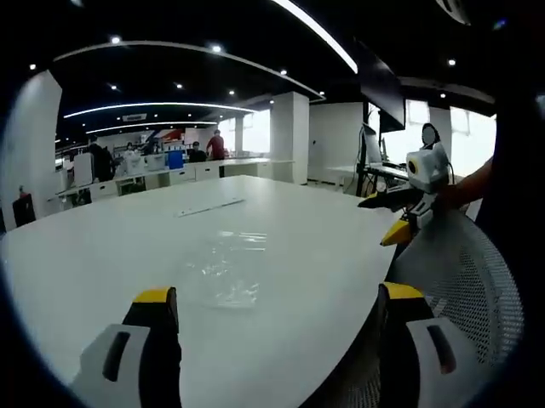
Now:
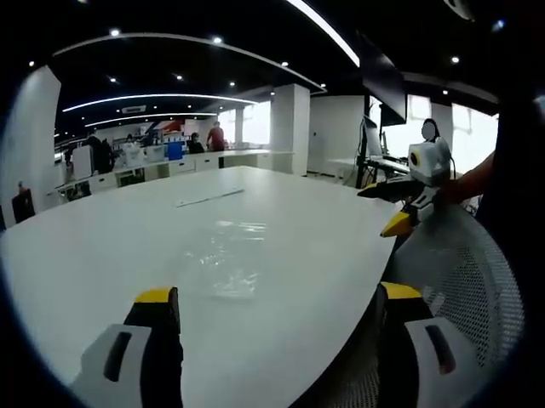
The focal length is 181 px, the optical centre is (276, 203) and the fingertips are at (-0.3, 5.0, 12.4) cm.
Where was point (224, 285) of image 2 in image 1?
[226, 295]
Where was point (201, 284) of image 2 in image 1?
[202, 294]
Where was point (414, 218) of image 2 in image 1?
[413, 225]
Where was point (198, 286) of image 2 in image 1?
[200, 296]
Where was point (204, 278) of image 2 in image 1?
[206, 288]
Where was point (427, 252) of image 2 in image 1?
[427, 259]
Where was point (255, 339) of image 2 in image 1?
[256, 347]
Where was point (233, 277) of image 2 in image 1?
[235, 287]
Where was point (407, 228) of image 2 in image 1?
[407, 235]
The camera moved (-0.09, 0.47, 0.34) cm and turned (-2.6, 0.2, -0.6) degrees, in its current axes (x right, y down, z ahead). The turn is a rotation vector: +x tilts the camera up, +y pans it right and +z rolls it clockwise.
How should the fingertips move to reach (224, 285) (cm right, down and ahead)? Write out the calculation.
In image 1: (226, 295)
Lens distortion: too large to triangulate
Depth ≈ 25.2 cm
Right of the camera ≈ -8.1 cm
Down from the camera ≈ 12.7 cm
Offset = (right, down, depth) − fingertips = (-8.1, 12.7, 25.2) − (-0.3, 5.0, 12.4) = (-7.8, 7.7, 12.8) cm
Would closing now pinch that exact spot? no
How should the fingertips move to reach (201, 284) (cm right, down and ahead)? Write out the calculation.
In image 1: (202, 294)
Lens distortion: too large to triangulate
Depth ≈ 24.6 cm
Right of the camera ≈ -11.9 cm
Down from the camera ≈ 12.8 cm
Offset = (right, down, depth) − fingertips = (-11.9, 12.8, 24.6) − (-0.3, 5.0, 12.4) = (-11.6, 7.8, 12.2) cm
Would closing now pinch that exact spot? no
